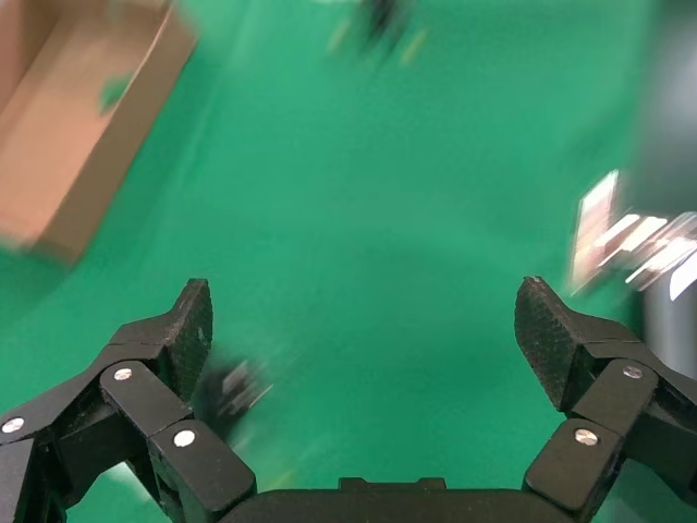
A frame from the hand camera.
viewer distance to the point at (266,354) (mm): 343
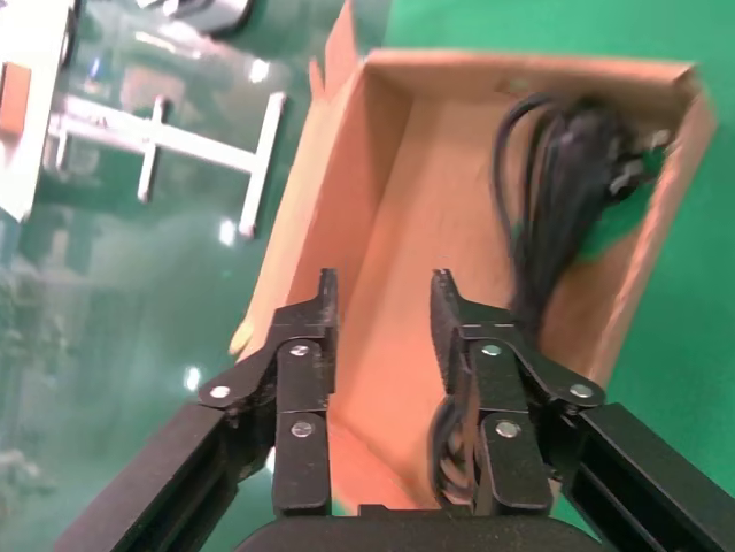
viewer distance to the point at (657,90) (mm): 198
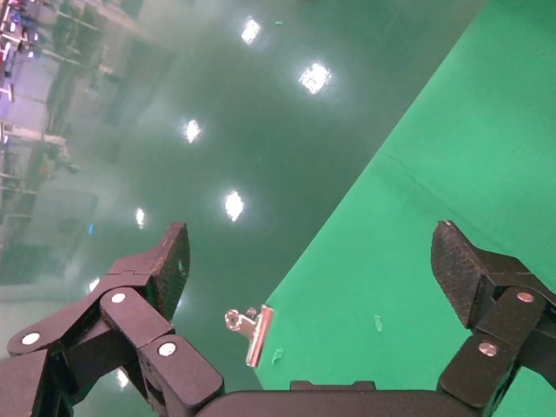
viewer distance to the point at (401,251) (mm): 342
